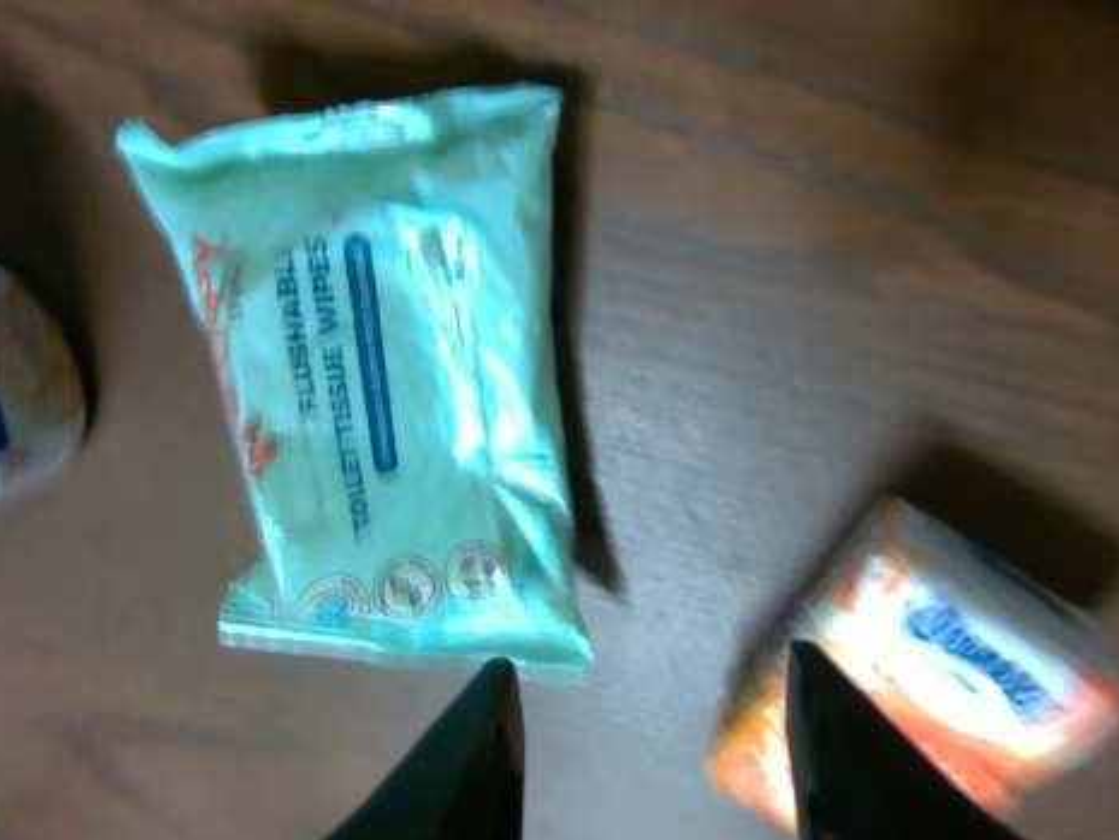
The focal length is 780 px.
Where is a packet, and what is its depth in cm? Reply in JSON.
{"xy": [354, 217], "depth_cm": 14.3}
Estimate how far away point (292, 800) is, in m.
0.25
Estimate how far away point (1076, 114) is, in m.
0.13
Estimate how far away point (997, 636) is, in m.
0.14
